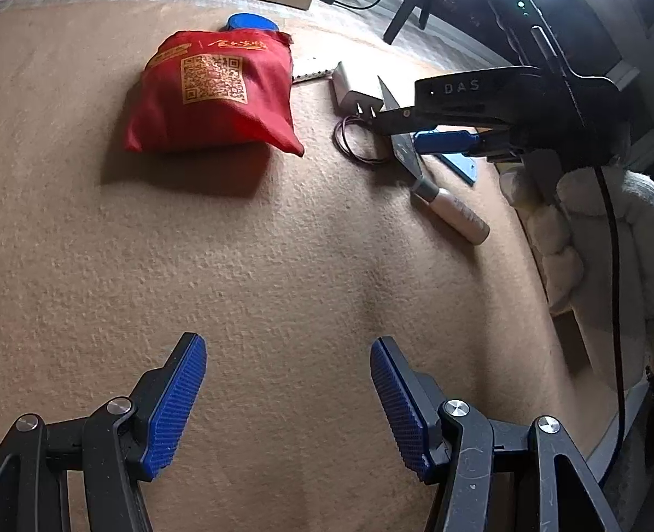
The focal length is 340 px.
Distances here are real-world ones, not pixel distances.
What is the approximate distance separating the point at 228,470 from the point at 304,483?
38mm

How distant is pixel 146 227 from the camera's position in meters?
0.153

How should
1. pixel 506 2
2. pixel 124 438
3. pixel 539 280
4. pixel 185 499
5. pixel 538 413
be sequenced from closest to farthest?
pixel 124 438 → pixel 185 499 → pixel 506 2 → pixel 538 413 → pixel 539 280

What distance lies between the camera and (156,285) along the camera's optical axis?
14.6 centimetres

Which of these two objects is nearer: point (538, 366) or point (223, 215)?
point (223, 215)

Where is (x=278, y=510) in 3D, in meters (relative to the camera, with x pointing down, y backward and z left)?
(0.117, -0.129, 0.019)

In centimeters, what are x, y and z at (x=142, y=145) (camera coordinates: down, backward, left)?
(-6.3, -14.8, 9.5)

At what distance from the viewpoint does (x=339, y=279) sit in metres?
0.191

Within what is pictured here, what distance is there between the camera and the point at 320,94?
0.253 meters

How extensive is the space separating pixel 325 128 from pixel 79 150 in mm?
173

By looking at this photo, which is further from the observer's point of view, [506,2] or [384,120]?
[384,120]

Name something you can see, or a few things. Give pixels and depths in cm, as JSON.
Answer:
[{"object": "red pouch", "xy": [212, 96], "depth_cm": 14.9}, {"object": "tan blanket", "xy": [67, 260], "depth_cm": 12.8}]

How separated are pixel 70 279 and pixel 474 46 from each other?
2.513ft

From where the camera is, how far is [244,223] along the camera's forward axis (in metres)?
0.179

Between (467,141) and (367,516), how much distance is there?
26.0 cm

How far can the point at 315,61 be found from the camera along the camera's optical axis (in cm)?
25.7

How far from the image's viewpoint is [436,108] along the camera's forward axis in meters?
0.172

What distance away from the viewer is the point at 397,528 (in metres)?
0.146
